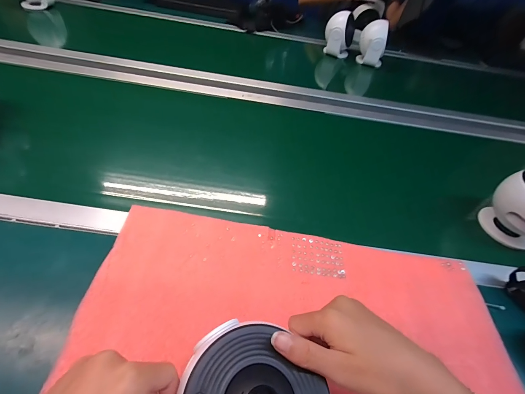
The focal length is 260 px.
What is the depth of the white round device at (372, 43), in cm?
94.9
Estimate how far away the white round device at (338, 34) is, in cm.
96.0
